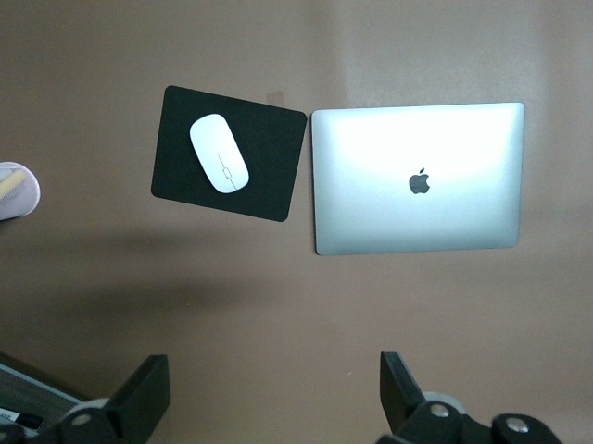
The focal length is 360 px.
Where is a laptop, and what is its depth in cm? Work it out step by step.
Location: (410, 178)
Edge pixels: (313, 183), (521, 175)
Size in pixels = √((521 − 313)² + (183 − 175)²) = 208 px
Real size ≈ 30.5 cm
Depth = focal length × real size ÷ size in pixels = 360 × 30.5 ÷ 208 = 52.8 cm
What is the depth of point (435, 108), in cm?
50.8
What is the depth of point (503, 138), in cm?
51.4
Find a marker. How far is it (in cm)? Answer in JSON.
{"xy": [31, 421], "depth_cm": 54.3}
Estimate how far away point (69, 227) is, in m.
0.539
